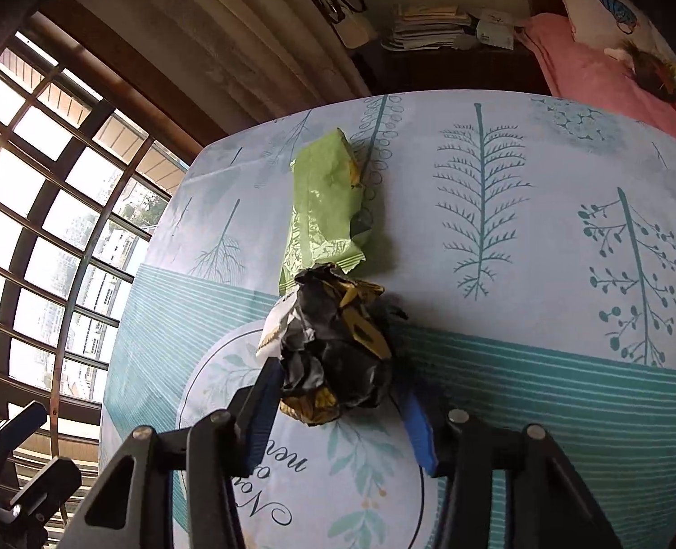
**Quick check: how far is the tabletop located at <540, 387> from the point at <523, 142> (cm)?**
Roughly 15.4 cm.

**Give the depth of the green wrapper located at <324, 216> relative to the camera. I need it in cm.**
Around 16.5 cm.

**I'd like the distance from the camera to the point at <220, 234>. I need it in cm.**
Approximately 24.5 cm.

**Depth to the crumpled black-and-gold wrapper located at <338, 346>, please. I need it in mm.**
I'd estimate 100 mm.

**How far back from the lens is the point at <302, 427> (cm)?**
13.5 cm.

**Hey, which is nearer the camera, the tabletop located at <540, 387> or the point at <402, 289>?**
the tabletop located at <540, 387>

